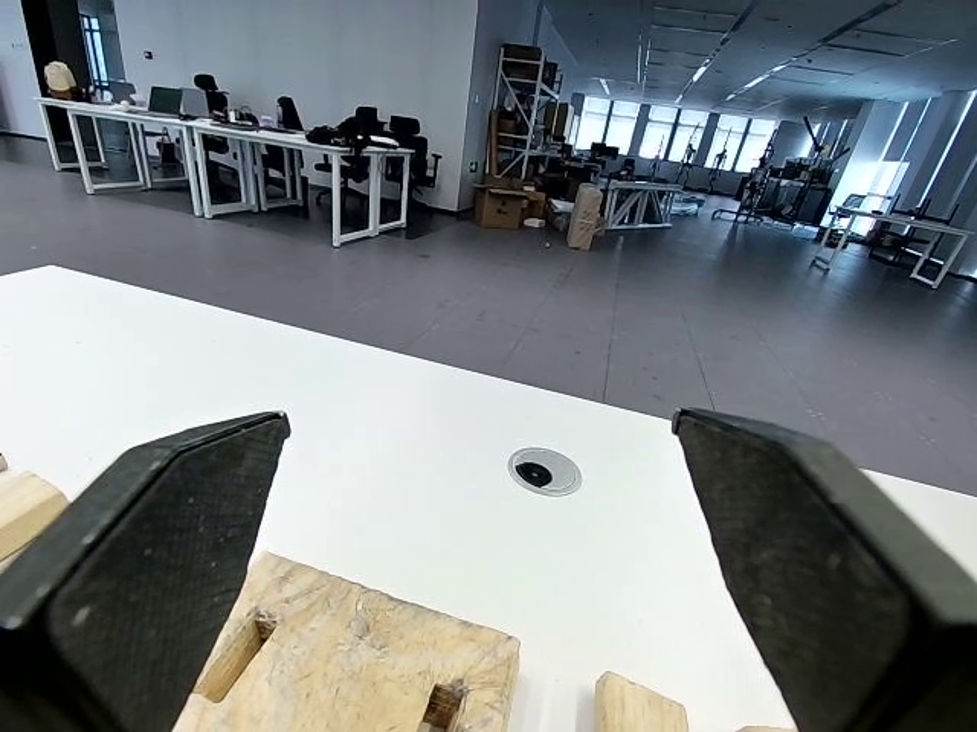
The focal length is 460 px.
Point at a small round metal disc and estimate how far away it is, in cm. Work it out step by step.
Position in the image: (544, 471)
Edges: (510, 472), (580, 472)
Span in the image = 580 - 510 = 70 px
Actual span ≈ 5.7 cm
Distance = focal length · actual span / span in the image = 460 · 5.7 / 70 = 37.5 cm
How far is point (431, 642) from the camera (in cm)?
20.5
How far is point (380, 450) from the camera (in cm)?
36.0
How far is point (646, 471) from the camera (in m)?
0.377
